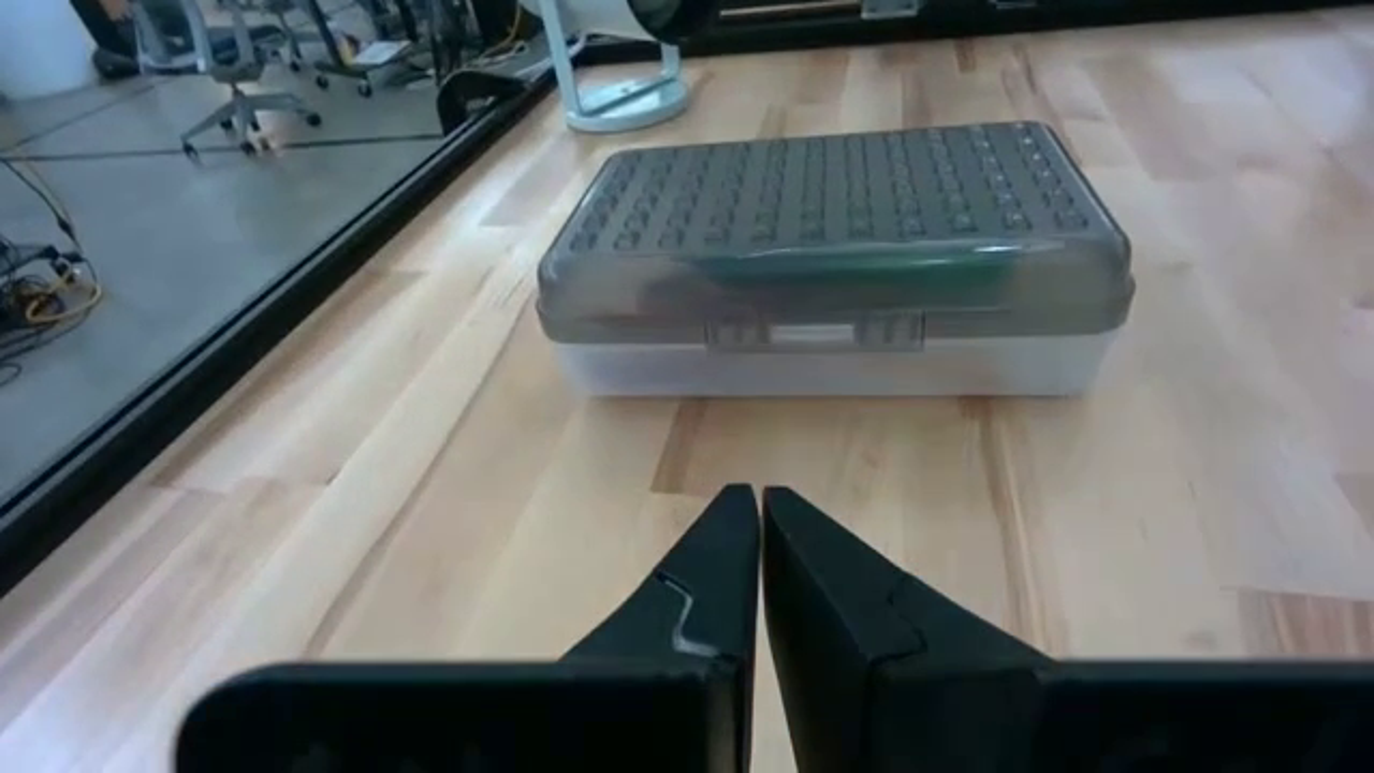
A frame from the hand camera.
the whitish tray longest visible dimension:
19 cm
